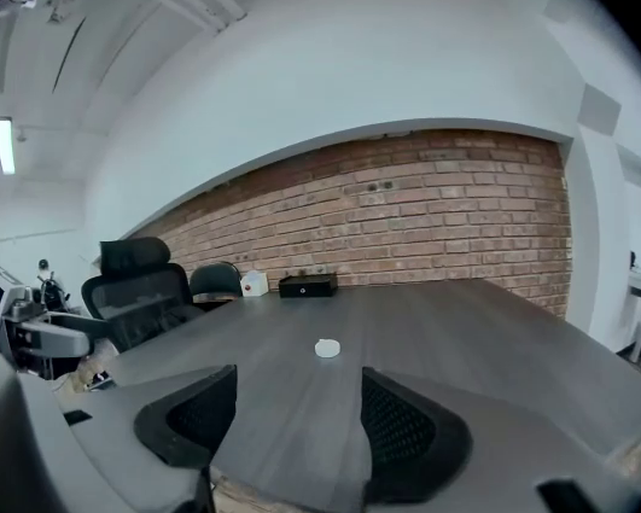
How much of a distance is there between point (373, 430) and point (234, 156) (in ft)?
3.524

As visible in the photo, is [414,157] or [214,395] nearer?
[214,395]

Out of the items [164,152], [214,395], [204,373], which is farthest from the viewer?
[164,152]

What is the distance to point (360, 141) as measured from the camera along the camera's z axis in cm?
81.1

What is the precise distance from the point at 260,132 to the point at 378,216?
0.693m

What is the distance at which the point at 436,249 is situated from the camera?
2.519 ft

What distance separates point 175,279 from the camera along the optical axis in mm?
754

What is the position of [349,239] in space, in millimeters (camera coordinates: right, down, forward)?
(137, -80, 864)

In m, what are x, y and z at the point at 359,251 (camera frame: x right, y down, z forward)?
(0.181, -0.024, 0.856)

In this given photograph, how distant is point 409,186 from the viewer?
778 mm

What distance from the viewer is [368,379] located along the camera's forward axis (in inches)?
3.00

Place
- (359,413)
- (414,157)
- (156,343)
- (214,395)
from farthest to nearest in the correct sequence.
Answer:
(414,157), (156,343), (359,413), (214,395)

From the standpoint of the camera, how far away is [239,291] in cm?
100.1

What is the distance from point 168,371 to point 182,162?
1212 millimetres

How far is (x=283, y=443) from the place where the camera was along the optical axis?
0.151m

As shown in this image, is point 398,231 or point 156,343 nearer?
point 156,343

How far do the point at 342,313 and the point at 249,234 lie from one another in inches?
28.24

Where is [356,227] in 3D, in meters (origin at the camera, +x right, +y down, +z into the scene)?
(0.169, -0.135, 0.851)

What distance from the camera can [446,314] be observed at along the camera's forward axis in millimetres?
444

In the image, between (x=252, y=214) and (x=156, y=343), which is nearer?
(x=156, y=343)

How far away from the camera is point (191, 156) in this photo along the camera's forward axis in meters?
0.896

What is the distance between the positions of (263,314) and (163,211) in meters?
1.243

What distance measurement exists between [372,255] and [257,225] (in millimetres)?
629
